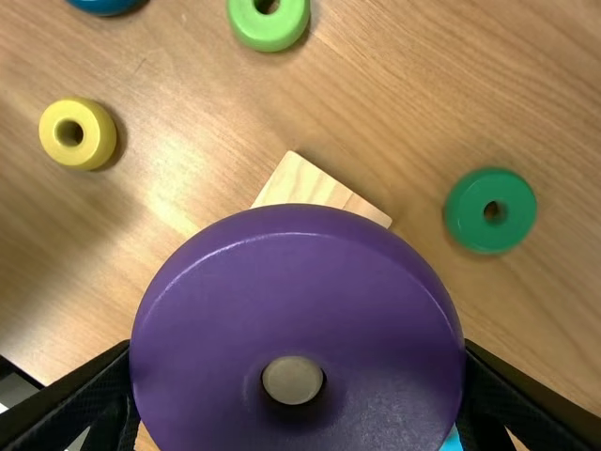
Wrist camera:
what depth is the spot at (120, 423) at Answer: The camera is 68 millimetres from the spot at (120, 423).
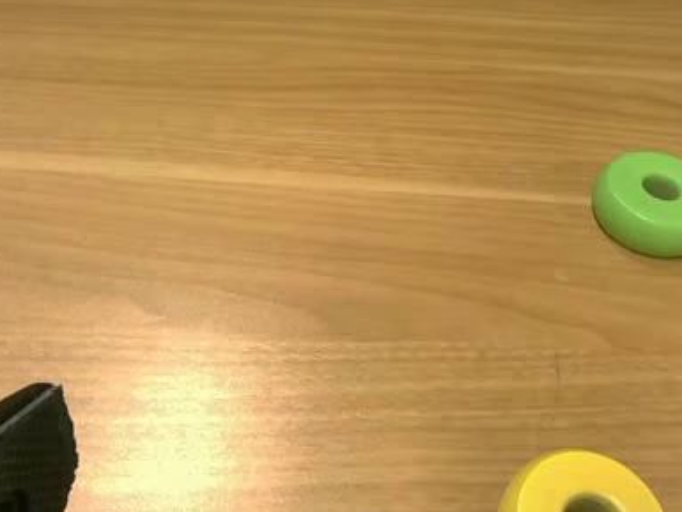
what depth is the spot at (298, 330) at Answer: The camera is 258 millimetres from the spot at (298, 330).
